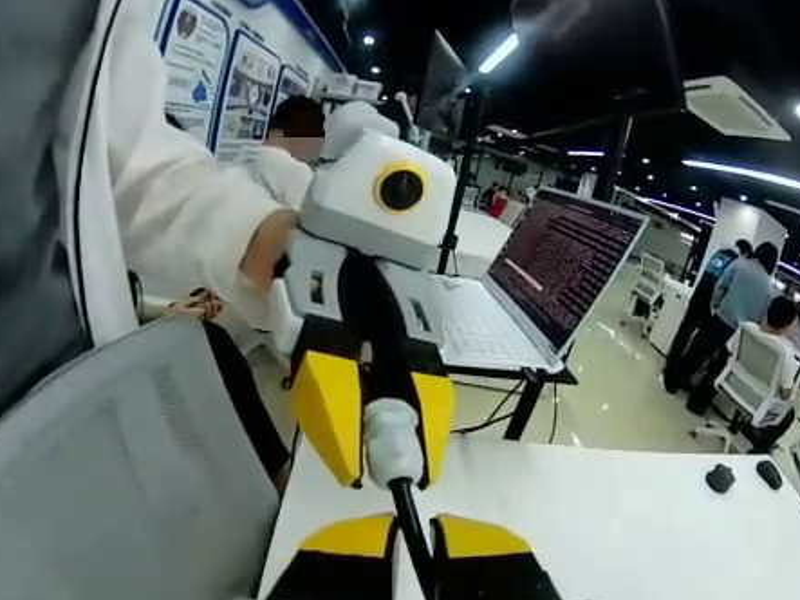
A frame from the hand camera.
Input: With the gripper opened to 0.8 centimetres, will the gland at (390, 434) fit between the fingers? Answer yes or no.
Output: No
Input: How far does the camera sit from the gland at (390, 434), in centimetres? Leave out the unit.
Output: 12.7
